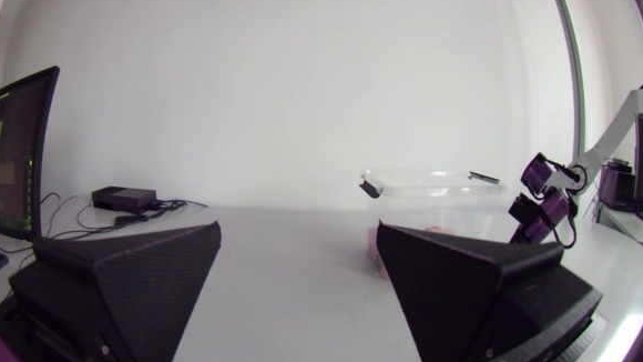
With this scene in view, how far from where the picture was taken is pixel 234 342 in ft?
0.856

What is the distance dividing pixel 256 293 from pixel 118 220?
1.672 feet

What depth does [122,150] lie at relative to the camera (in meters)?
0.736

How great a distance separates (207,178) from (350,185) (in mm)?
477

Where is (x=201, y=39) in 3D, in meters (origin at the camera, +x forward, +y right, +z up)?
(0.682, -0.400, 0.478)

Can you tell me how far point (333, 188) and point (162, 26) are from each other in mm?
862

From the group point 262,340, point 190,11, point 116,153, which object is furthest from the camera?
point 116,153

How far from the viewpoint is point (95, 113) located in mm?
692

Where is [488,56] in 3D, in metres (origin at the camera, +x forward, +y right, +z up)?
(0.752, 0.685, 0.476)

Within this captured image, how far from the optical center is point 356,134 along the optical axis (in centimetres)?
78.5

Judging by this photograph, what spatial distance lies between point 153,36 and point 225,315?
0.937 meters

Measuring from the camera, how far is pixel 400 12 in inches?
27.78

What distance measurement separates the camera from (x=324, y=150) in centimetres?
78.9

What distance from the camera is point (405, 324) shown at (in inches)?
12.09

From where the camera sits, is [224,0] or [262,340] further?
[224,0]

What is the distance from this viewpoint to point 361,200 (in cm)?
83.0

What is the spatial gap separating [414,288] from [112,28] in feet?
4.044

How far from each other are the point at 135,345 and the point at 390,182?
54.1 cm

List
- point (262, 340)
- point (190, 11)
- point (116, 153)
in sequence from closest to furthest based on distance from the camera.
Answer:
point (262, 340)
point (190, 11)
point (116, 153)

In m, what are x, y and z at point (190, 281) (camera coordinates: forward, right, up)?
(0.073, -0.044, -0.035)

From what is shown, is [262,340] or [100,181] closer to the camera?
[262,340]

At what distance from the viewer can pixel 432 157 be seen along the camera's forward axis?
32.16 inches

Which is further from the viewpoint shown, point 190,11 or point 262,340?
point 190,11
